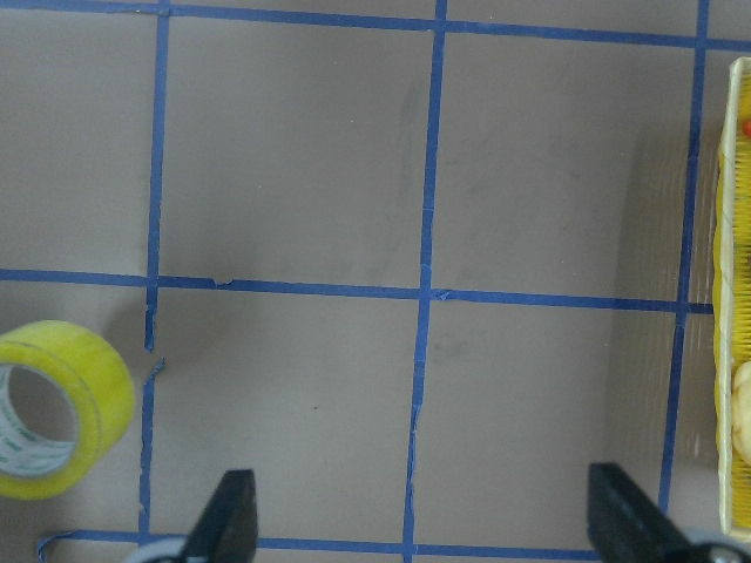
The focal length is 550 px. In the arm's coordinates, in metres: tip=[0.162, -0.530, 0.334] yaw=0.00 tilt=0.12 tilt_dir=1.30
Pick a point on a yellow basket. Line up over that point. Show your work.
Yellow basket: pixel (731, 293)
Going straight down, the gripper lands at: (384, 349)
Error right in the picture ≈ 0.271 m
Error up in the picture ≈ 0.044 m
Picture right, in the arm's axes = (cos(yaw), sin(yaw)) = (cos(0.00), sin(0.00)) = (1.000, 0.000)
Picture up, in the arm's axes = (-sin(yaw), cos(yaw)) = (0.000, 1.000)
Move = error right × picture right + error up × picture up = 0.271 × (1.000, 0.000) + 0.044 × (0.000, 1.000) = (0.271, 0.044) m
Goal = tip + move = (0.162, -0.530) + (0.271, 0.044) = (0.433, -0.486) m
Distance to move = √(0.271² + 0.044²) = 0.275 m
Already lined up (within 0.02 m)? 0.275 ≥ 0.02, so no
